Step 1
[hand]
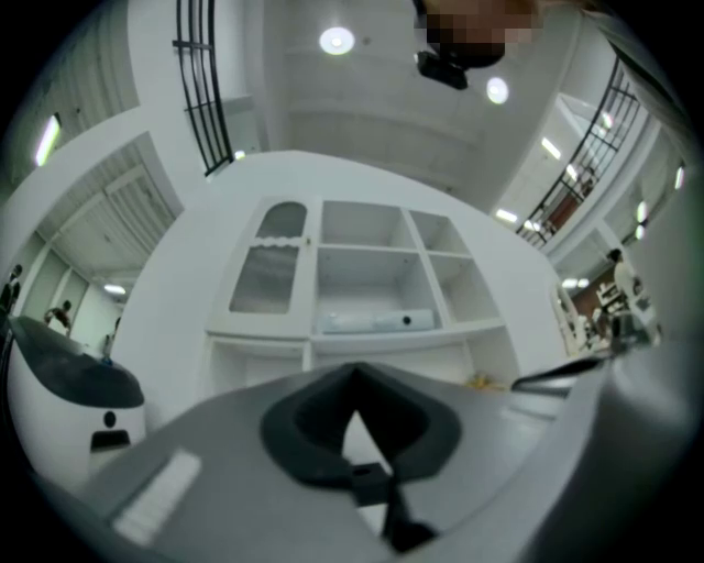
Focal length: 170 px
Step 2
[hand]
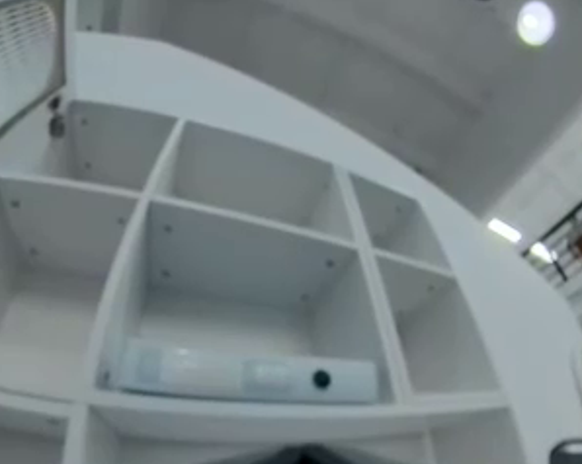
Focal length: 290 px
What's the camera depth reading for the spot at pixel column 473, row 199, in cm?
approximately 506.3 cm
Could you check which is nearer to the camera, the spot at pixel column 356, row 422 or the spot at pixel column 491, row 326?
the spot at pixel column 356, row 422
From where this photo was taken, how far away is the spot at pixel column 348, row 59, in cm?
approximately 461.0 cm
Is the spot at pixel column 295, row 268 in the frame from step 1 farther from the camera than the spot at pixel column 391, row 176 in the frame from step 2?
no
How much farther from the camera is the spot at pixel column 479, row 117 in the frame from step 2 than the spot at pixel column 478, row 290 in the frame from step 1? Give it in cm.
455.8 cm
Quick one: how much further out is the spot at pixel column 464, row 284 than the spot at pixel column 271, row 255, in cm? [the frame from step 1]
approximately 20.0 cm
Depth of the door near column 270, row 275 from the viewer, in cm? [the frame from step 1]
approximately 46.6 cm
